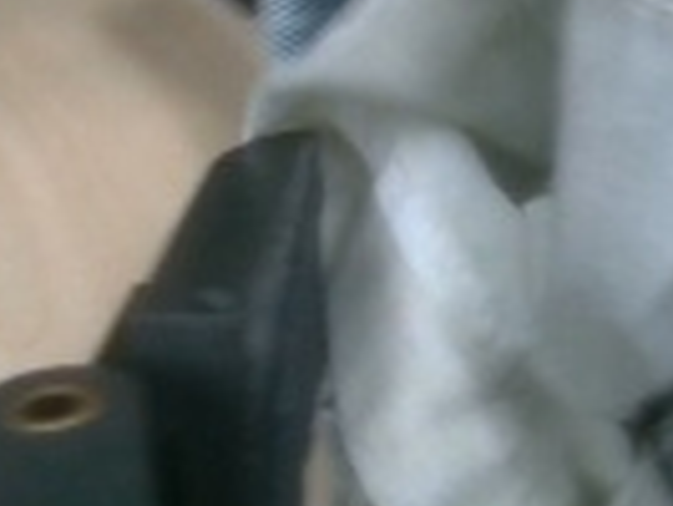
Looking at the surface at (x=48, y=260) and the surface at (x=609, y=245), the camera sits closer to the surface at (x=609, y=245).
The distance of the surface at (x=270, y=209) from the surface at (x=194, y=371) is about 0.7 inches.
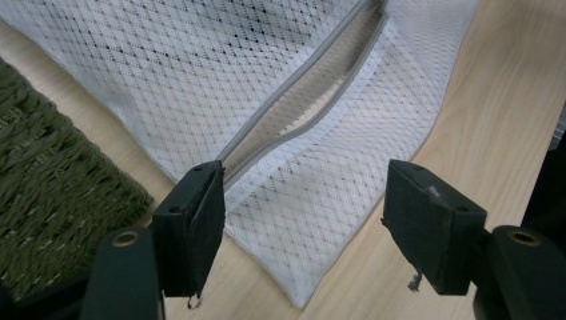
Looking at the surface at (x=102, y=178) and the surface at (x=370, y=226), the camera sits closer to the surface at (x=102, y=178).
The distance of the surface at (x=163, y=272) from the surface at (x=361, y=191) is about 5.0 inches.
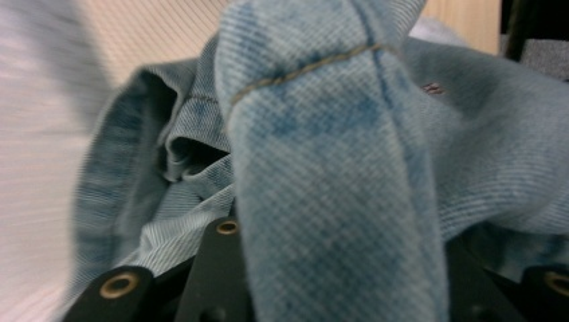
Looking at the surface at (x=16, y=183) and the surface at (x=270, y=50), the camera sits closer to the surface at (x=270, y=50).
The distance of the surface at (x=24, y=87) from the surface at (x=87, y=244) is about 6.3 inches.
